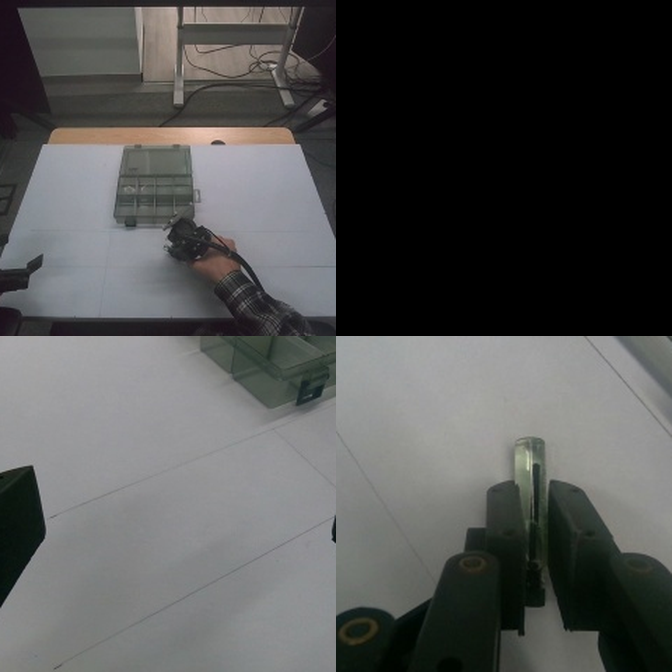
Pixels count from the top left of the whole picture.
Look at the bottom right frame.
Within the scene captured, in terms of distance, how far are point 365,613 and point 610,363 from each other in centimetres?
11.0

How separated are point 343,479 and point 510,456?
59mm

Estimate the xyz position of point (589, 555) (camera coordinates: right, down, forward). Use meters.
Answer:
(0.018, 0.011, 0.074)

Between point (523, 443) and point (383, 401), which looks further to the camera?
point (383, 401)

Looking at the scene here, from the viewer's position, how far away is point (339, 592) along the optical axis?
112 millimetres

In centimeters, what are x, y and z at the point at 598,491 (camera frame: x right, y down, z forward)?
(3.1, -0.4, 11.3)

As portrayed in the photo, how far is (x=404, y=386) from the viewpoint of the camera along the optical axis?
0.121m

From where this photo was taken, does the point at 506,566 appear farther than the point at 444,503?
No

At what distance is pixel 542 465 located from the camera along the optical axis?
92mm

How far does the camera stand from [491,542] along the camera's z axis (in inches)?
2.97

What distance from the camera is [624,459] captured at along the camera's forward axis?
0.376 feet

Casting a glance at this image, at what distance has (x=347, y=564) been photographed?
11.3cm

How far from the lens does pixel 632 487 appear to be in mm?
113

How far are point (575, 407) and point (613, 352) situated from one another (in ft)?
0.081

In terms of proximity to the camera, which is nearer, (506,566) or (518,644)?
(506,566)

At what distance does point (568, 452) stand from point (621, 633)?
66 millimetres

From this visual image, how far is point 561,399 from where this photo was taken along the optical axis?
11.8 centimetres

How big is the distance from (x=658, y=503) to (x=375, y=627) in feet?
0.305

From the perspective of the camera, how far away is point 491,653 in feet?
0.163

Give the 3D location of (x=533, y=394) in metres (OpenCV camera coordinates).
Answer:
(0.010, -0.038, 0.119)

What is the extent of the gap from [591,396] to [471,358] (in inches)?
1.76
